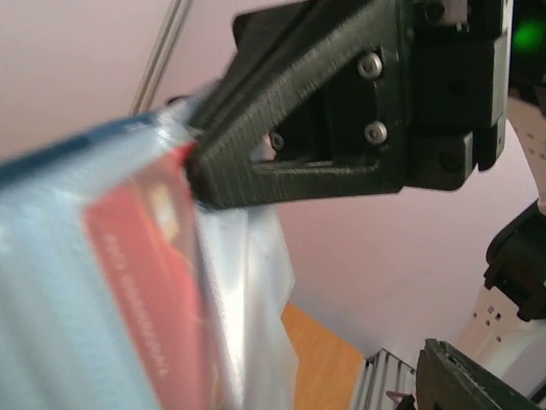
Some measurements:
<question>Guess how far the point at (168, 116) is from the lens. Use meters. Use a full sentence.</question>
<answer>Seen from the camera, the point at (168, 116) lies at a depth of 0.100m.</answer>
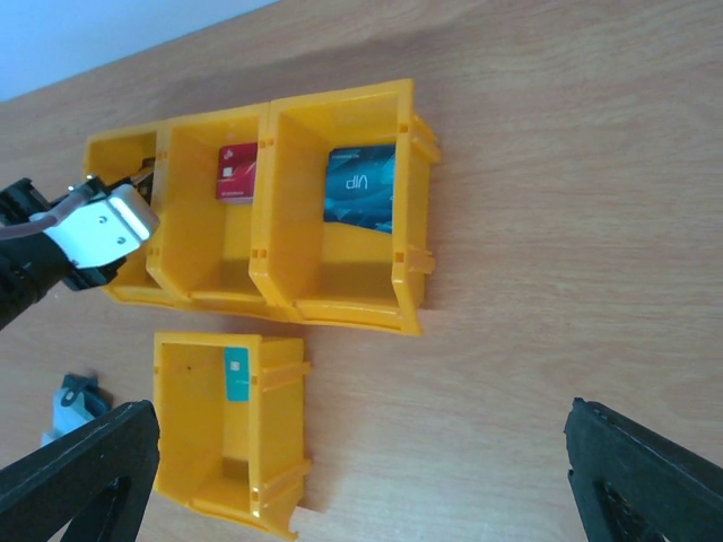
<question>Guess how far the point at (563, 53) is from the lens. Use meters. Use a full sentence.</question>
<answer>Seen from the camera, the point at (563, 53) lies at a depth of 0.330m.</answer>
